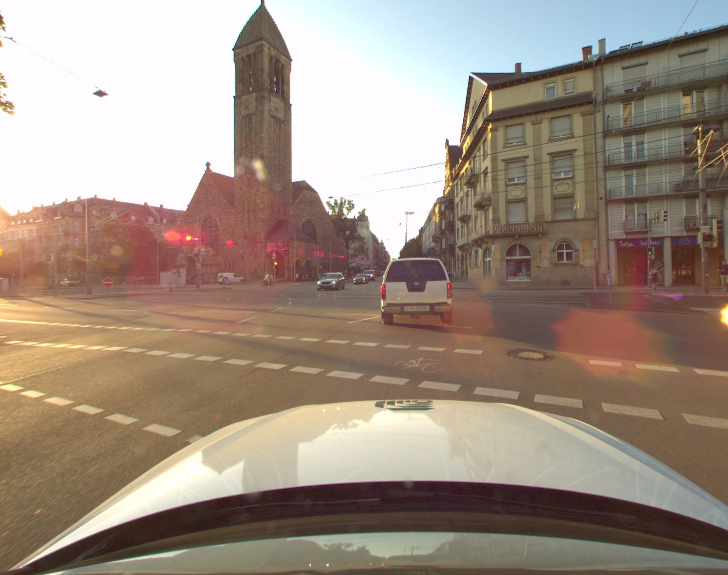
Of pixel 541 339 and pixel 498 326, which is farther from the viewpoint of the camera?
pixel 498 326

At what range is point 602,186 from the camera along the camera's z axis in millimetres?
27179

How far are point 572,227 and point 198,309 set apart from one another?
28292 mm

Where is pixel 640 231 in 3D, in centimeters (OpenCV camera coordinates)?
(2214, -435, 2612)

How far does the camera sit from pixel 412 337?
7.99 meters

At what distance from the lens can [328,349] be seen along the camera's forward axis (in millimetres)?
7233

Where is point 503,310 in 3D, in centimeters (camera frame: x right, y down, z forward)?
(492, 79, 1208)

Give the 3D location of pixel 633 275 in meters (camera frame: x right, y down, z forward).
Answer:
(25.57, -1.06, 31.32)

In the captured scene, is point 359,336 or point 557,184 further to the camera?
point 557,184

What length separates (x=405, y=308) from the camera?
861cm

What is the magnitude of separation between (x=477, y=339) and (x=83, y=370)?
704 centimetres

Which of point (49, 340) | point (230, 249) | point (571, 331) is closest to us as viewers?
point (571, 331)

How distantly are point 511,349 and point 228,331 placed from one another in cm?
705

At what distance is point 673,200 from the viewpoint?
2500cm

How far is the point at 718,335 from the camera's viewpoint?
22.5 ft

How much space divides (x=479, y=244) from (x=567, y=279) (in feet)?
33.8

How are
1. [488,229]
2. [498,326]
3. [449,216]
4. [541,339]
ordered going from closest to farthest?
[541,339] → [498,326] → [488,229] → [449,216]

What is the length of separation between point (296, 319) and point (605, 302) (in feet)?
40.5

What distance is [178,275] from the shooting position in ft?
138

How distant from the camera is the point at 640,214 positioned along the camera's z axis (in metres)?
26.2

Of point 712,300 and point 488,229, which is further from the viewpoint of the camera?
point 488,229

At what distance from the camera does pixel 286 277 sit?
5915 cm

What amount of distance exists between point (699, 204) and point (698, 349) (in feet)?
90.8
